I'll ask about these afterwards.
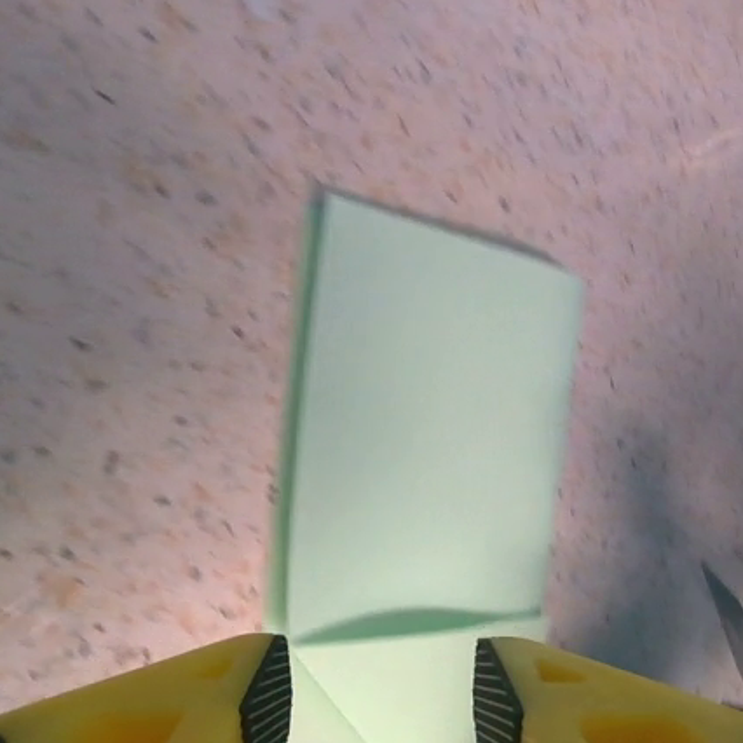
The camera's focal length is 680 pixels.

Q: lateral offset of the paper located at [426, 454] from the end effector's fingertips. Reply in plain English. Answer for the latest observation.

Laterally, the paper located at [426, 454] lies away from the gripper tips by 1.1 cm to the right.

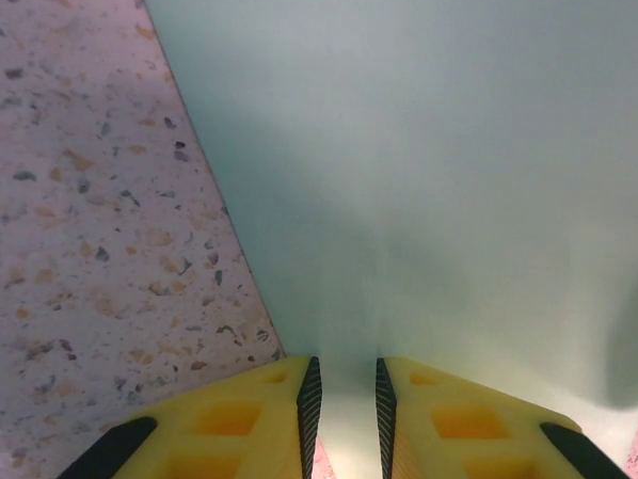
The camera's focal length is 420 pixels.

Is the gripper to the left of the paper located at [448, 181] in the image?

yes

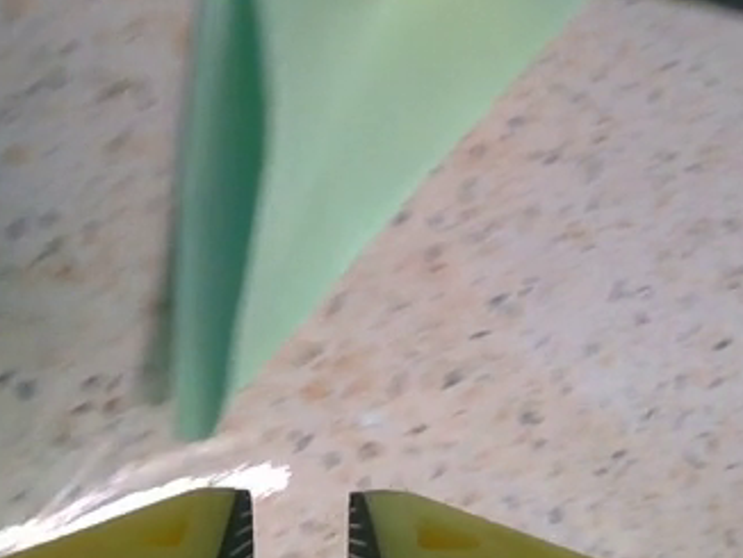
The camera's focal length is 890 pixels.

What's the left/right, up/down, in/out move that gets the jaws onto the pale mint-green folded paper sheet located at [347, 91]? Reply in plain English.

The gripper-frame move from the fingertips to the pale mint-green folded paper sheet located at [347, 91] is 0.7 cm to the right, 2.3 cm up and 7.0 cm forward.

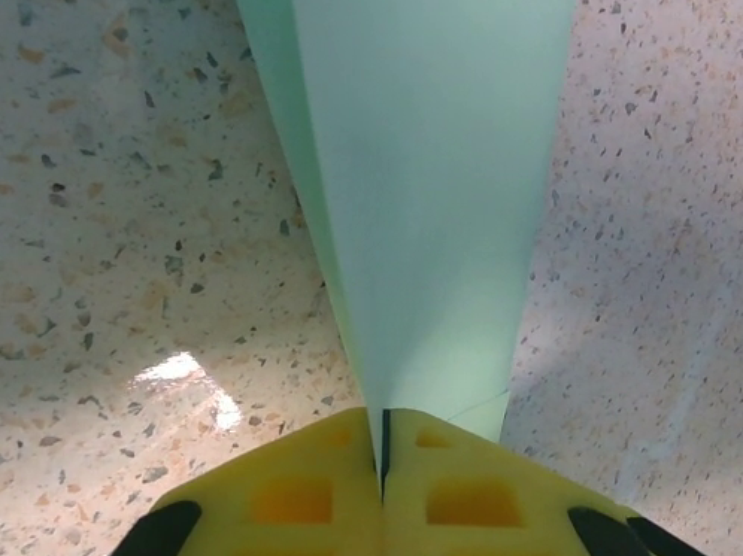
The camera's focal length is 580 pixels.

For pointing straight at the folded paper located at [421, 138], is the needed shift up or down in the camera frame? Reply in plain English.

In my own camera frame, to point at the folded paper located at [421, 138] I have to go up.

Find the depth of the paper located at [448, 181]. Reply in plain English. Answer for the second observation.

The paper located at [448, 181] sits 9.7 cm from the camera.

